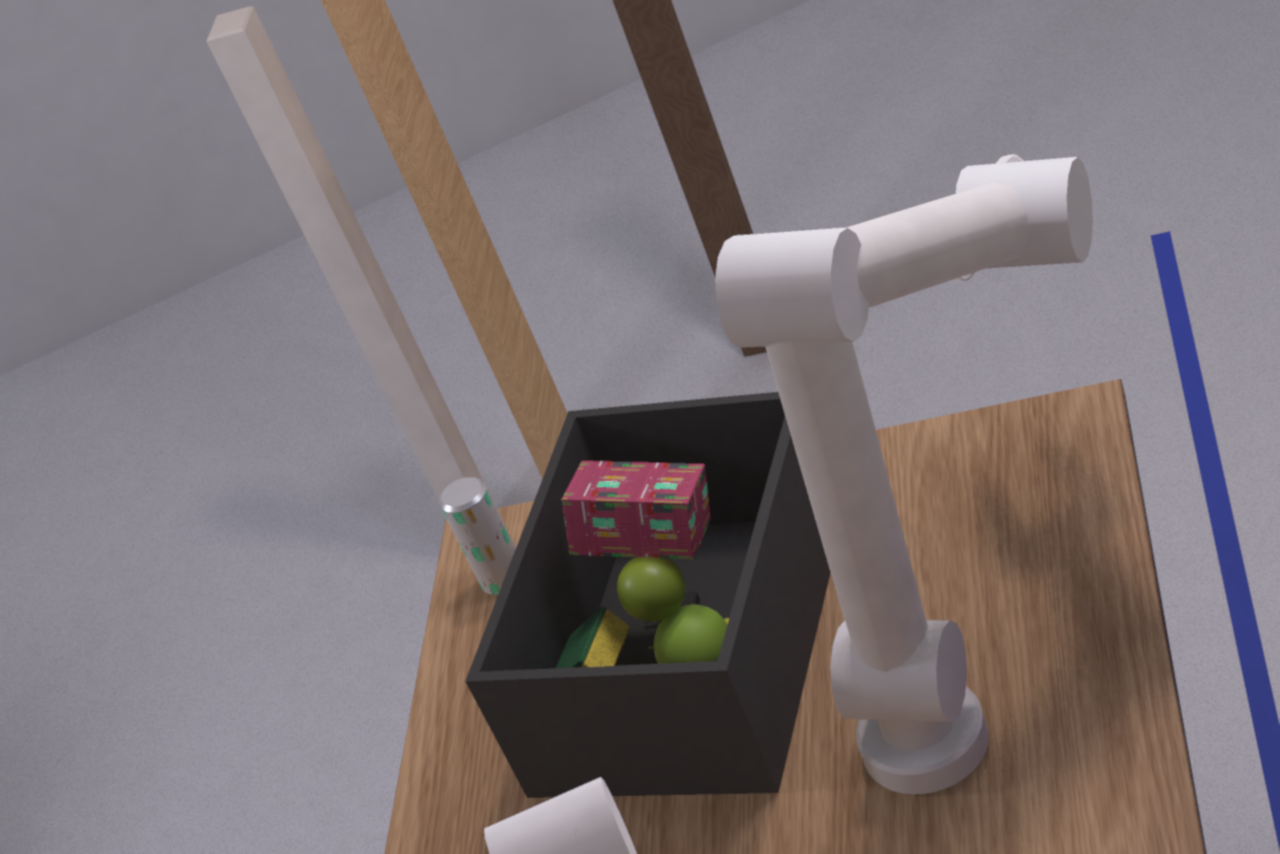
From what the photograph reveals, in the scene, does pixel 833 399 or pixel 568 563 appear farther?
pixel 568 563

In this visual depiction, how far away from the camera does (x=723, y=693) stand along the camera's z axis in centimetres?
197.9

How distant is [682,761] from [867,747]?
174 millimetres

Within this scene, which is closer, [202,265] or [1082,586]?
[1082,586]

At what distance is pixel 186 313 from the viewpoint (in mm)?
4827

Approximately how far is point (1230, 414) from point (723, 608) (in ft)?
5.09

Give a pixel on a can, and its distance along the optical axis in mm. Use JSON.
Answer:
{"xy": [479, 531], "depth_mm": 2338}

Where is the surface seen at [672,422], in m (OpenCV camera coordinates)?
(0.034, -0.005, 2.283)

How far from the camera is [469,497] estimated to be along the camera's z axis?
7.626 ft

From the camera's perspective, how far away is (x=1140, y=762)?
1951 millimetres

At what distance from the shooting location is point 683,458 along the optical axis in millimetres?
2315

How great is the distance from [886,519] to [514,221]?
2.90 metres

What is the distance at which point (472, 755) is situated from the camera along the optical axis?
7.300ft

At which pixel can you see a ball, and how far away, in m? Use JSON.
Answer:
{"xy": [651, 588], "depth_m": 2.131}

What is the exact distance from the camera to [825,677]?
2152 mm

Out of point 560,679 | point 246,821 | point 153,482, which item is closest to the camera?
point 560,679

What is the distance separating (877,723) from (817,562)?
0.23 metres

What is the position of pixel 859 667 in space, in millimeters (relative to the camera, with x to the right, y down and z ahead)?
(194, 213, 1950)

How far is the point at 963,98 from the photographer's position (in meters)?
4.49
